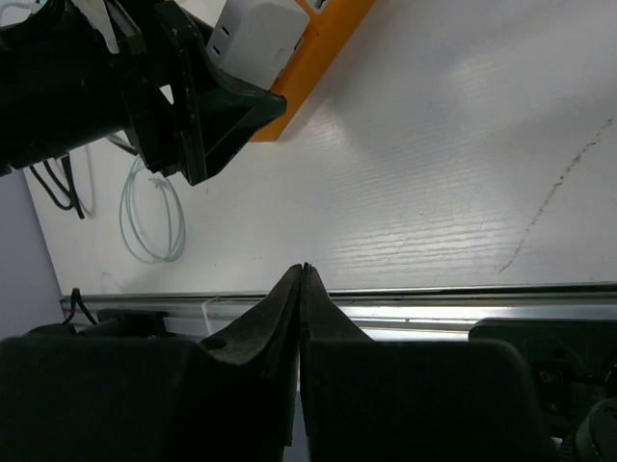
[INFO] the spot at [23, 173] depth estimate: 73.8 cm
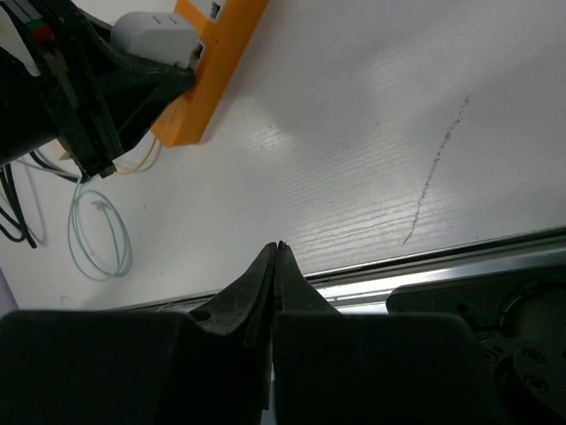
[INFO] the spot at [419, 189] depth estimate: 22.4 cm
